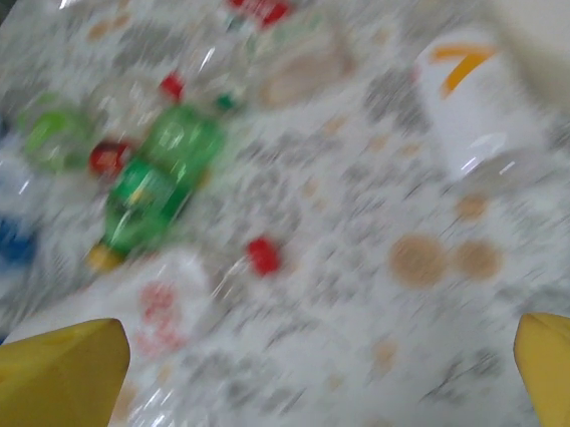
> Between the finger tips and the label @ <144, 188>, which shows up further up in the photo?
The label @ <144, 188> is further up in the photo.
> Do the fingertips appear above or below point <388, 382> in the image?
The fingertips appear above point <388, 382> in the image.
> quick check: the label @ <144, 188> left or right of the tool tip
Hmm, left.
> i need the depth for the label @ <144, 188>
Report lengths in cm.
I'd say 32.3 cm.
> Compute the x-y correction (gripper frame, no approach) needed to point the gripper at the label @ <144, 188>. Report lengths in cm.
It's 14.2 cm to the left and 6.7 cm down.
